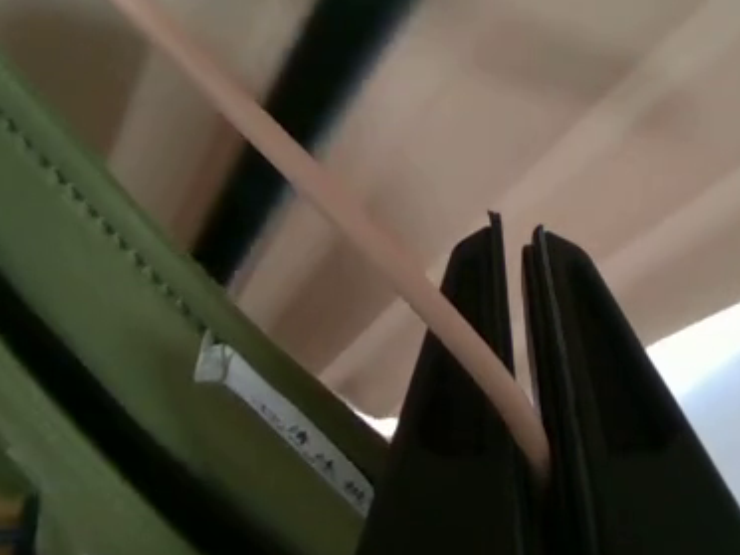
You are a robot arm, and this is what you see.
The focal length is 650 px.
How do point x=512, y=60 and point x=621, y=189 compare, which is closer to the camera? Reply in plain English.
Point x=512, y=60 sits closer.
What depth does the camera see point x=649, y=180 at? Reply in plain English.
Close to 25.5 in.
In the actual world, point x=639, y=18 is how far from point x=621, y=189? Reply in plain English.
My estimate is 8.1 in.
